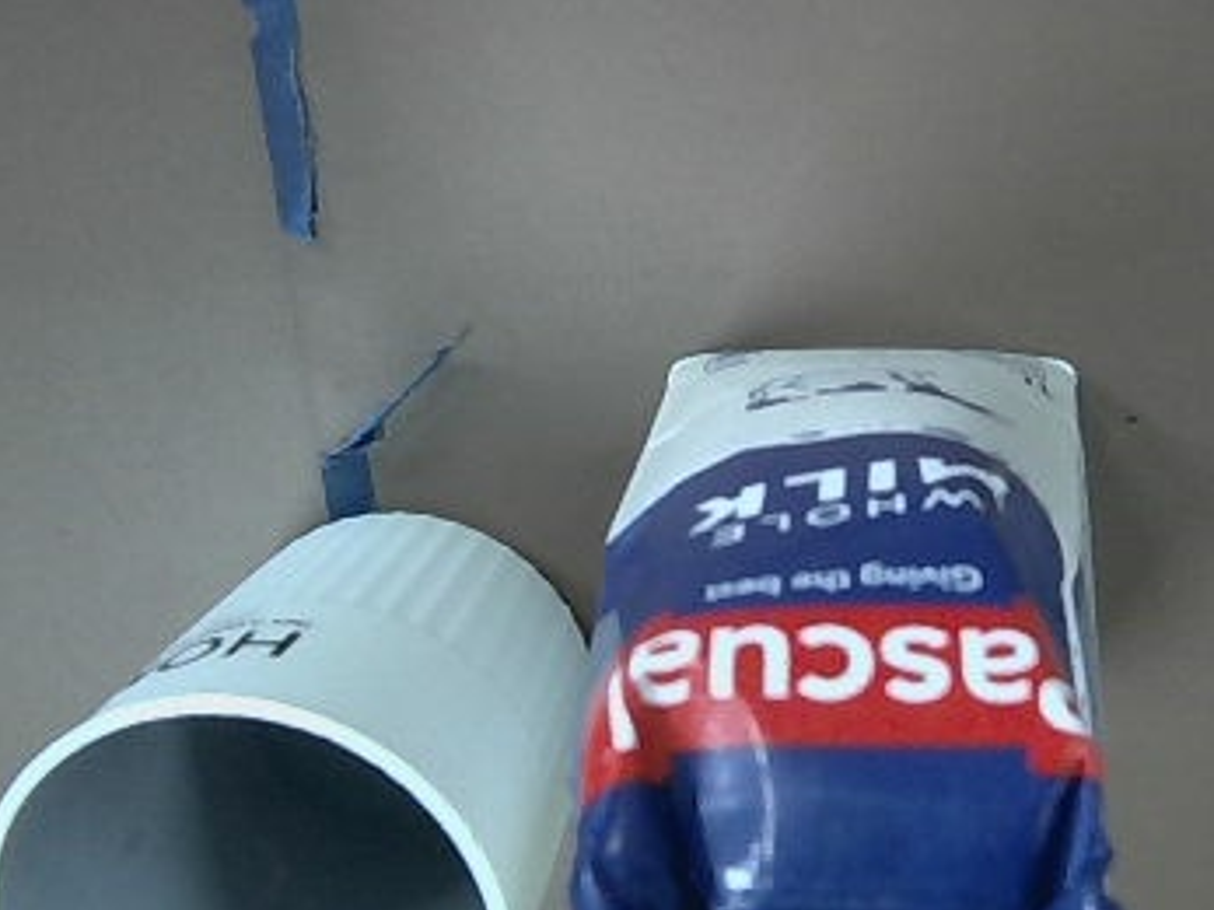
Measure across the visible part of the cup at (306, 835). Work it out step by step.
Real size ≈ 7.6 cm
Edge pixels: (41, 756), (537, 905)
Size in pixels = √((537 - 41)² + (905 - 756)²) = 518 px
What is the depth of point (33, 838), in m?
0.248
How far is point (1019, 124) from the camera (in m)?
0.287
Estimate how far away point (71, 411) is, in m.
0.322
